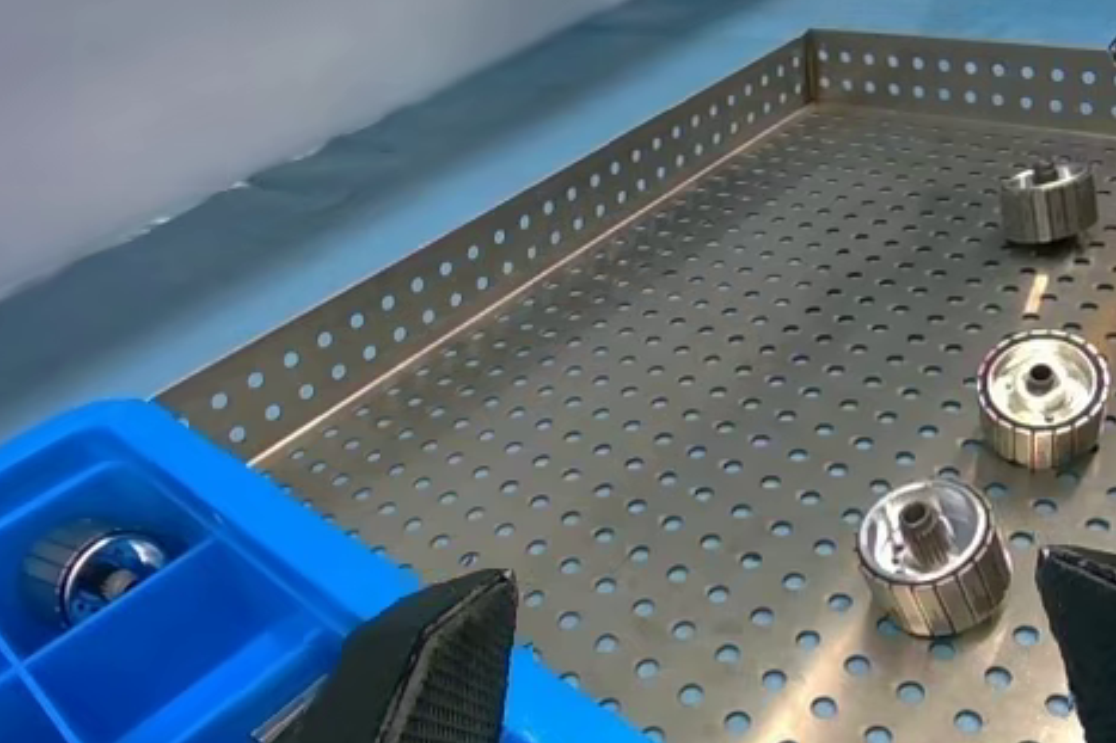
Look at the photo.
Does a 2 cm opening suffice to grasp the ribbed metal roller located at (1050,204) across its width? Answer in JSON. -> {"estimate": false}
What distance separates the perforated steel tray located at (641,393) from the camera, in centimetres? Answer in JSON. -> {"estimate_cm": 36.5}
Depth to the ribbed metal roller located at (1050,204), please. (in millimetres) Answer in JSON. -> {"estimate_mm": 386}
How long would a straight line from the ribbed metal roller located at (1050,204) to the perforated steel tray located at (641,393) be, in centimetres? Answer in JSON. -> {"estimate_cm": 18.7}
